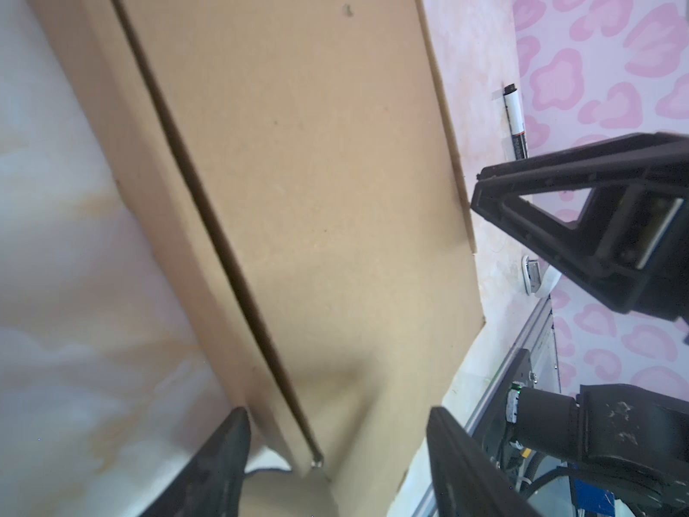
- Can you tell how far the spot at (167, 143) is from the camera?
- approx. 6.7 centimetres
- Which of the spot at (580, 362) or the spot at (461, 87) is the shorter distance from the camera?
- the spot at (461, 87)
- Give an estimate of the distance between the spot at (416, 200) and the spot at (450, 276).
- approx. 4.7 centimetres
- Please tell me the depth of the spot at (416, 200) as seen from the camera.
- approx. 13.6 centimetres
